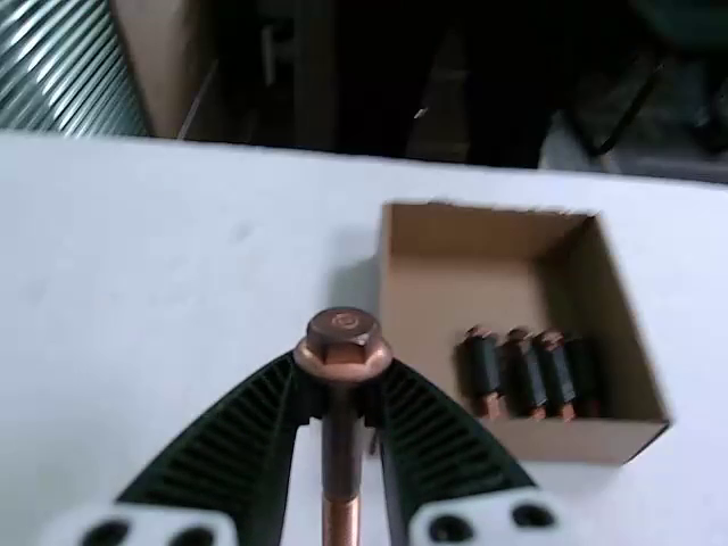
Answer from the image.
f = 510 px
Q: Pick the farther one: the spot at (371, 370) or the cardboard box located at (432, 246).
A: the cardboard box located at (432, 246)
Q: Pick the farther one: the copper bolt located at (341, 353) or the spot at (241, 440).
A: the copper bolt located at (341, 353)
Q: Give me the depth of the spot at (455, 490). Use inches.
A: ~3.2 inches
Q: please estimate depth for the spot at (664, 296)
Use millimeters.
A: ~400 millimeters
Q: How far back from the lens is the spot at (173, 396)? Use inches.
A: ~12.6 inches
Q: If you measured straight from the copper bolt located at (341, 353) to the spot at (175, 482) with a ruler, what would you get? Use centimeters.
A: ~4.3 centimeters
